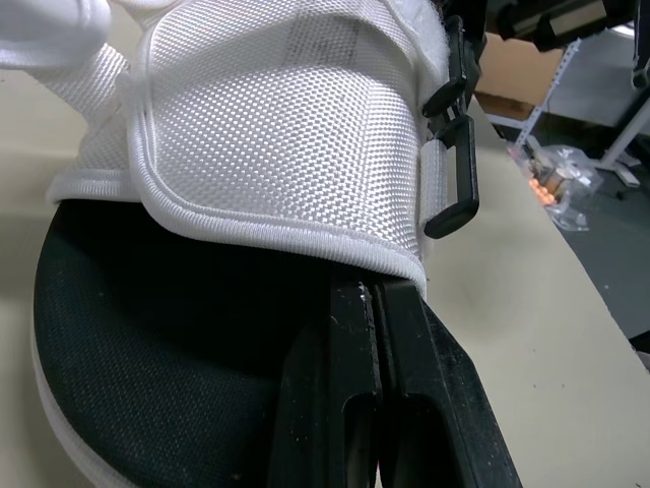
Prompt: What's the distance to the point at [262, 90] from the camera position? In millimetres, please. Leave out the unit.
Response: 93

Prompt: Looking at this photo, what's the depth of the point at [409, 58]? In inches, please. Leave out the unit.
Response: 4.1

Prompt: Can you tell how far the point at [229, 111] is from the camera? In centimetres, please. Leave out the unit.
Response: 9.0

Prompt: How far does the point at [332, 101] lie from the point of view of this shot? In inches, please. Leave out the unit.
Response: 3.7

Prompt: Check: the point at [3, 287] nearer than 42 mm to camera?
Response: No.

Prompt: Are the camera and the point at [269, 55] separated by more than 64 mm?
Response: Yes.

